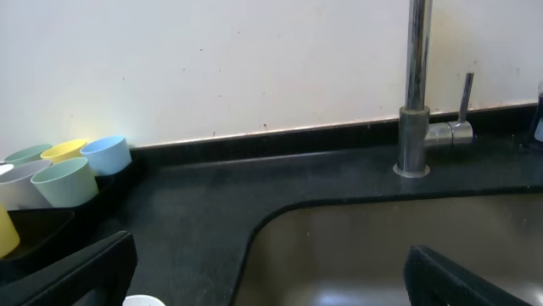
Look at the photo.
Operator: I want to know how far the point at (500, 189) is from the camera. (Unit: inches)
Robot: I'd estimate 13.6 inches.
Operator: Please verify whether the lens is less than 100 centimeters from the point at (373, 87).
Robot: Yep.
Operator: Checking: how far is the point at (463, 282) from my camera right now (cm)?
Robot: It's about 7.0 centimeters away.
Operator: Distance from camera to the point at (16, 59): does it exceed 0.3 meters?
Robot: Yep.
